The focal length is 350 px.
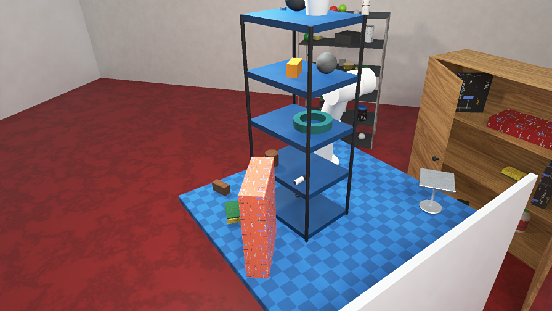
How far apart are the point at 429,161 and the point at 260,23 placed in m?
1.502

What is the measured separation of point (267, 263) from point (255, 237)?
9.3 centimetres

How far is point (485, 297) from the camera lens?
1.239 meters

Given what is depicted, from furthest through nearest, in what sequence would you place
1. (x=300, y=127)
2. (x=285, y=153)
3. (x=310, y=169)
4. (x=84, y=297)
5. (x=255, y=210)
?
1. (x=84, y=297)
2. (x=285, y=153)
3. (x=310, y=169)
4. (x=300, y=127)
5. (x=255, y=210)

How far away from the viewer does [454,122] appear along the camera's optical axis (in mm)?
2348

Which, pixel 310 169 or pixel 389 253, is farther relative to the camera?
pixel 310 169

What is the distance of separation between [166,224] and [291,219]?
1268mm

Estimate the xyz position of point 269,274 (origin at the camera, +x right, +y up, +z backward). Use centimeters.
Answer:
(-1.8, -32.7, -97.0)

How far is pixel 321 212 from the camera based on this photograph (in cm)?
117.0

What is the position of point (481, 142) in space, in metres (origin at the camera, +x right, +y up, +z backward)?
(1.282, 0.083, -2.205)

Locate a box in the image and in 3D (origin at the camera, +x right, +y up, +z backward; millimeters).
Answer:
(258,216), at (-43, -148, -855)

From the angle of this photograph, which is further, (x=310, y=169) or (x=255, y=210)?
(x=310, y=169)

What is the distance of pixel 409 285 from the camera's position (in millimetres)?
754

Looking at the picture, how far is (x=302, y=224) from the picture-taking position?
112.2 cm

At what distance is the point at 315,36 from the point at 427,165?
4.378ft

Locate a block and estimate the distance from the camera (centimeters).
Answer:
(294, 67), 93.3 centimeters

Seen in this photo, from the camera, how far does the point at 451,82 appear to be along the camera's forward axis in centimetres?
174.2

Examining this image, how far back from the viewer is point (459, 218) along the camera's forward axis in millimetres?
1153

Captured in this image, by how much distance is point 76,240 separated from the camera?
2.067 metres
